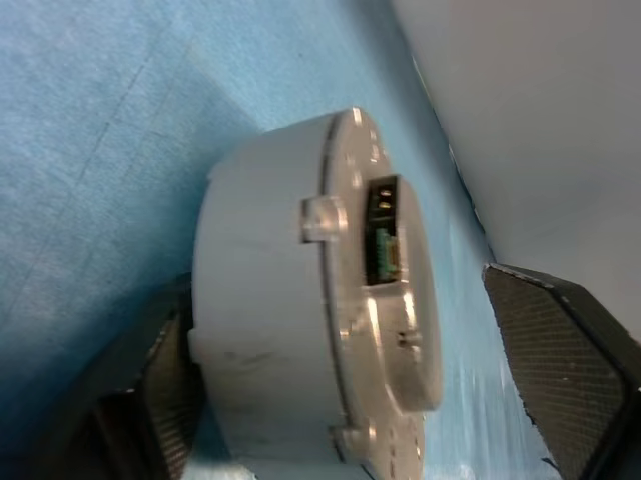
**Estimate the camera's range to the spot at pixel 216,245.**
7 centimetres

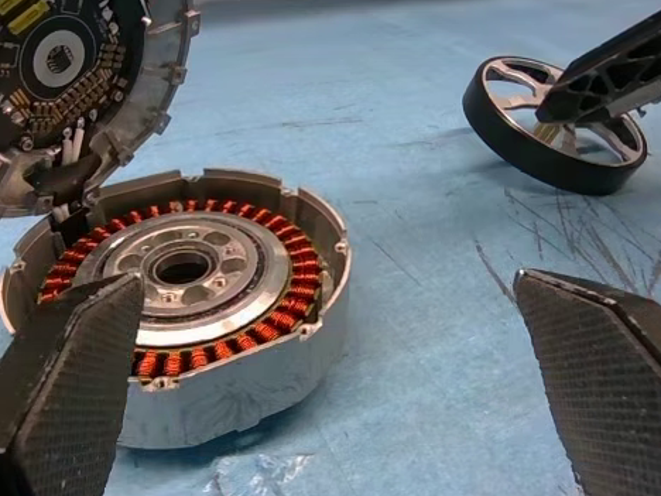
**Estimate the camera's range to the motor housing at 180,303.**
16 centimetres

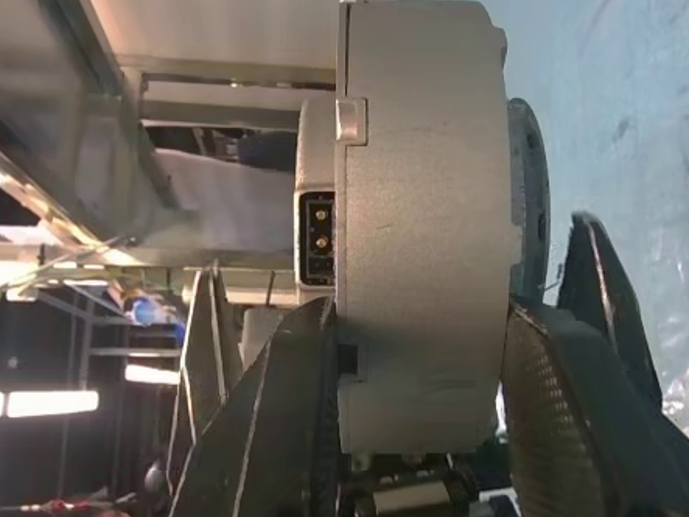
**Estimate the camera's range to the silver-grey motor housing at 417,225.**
9 centimetres

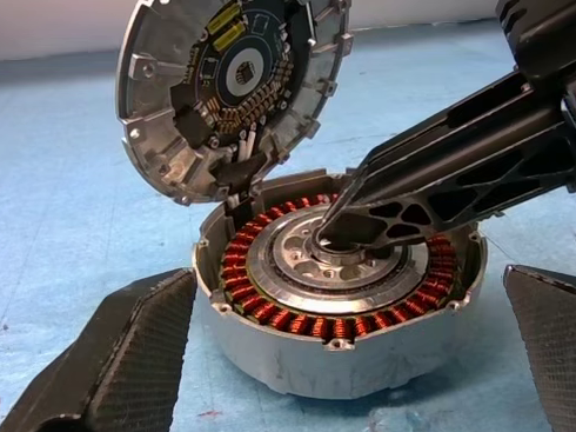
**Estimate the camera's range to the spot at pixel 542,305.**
8 centimetres

